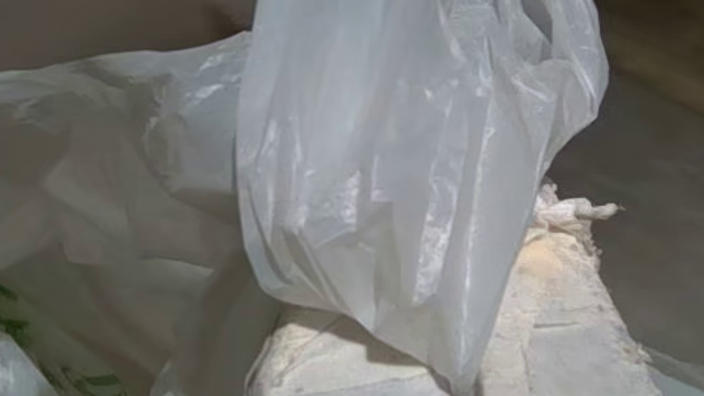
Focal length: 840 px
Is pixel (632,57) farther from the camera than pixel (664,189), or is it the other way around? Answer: I think pixel (632,57).
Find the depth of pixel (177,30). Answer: Roughly 1134 mm.
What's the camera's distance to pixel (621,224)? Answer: It's 1016 mm away.
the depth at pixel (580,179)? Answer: I'd say 1055 mm.
